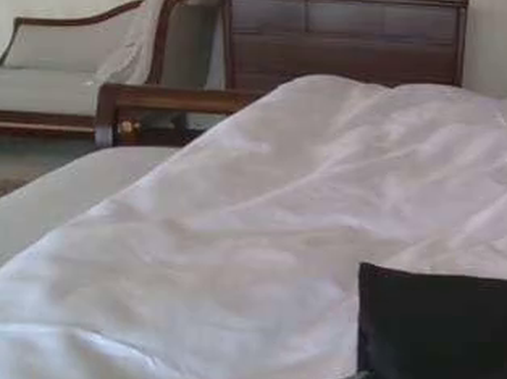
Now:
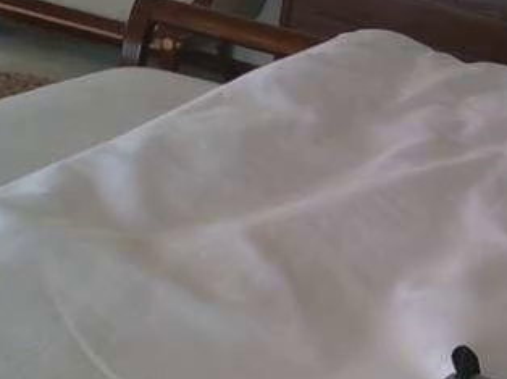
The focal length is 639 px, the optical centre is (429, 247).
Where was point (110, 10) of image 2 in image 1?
[70, 107]
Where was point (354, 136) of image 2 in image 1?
[301, 156]
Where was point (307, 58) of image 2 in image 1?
[255, 109]
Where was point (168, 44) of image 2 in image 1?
[128, 126]
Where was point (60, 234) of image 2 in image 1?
[129, 226]
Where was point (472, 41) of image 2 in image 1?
[404, 69]
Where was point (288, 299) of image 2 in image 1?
[269, 241]
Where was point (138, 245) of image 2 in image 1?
[174, 227]
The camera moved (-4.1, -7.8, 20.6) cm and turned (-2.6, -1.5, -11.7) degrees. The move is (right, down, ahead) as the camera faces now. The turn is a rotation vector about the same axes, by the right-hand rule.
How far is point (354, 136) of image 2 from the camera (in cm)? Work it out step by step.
Match in image 1: (301, 156)
Lens distortion: small
Without the rotation = (301, 156) rotated by (2.6, 1.5, 11.7) degrees = (341, 104)
Parallax in y = 104 − 136 = -32 px
Pixels from centre = 104 − 247 = -143 px
Depth = (focal length × move down − pixels from centre × move ahead) ÷ parallax = (639 × (-7.8) − (-143) × 20.6) ÷ (-32) = (-4984.2 − (-2945.8)) ÷ (-32) = -2038.4 ÷ (-32) = 63.7 cm
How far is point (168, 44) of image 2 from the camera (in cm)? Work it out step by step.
Match in image 1: (128, 126)
Lens distortion: small
Without the rotation = (128, 126) rotated by (2.6, 1.5, 11.7) degrees = (178, 40)
Parallax in x = 178 − 168 = 10 px
Pixels from centre = 178 − 429 = -251 px
Depth = (focal length × move right − pixels from centre × move ahead) ÷ parallax = (639 × (-4.1) − (-251) × 20.6) ÷ 10 = (-2619.9 − (-5170.6)) ÷ 10 = 2550.7 ÷ 10 = 255.1 cm
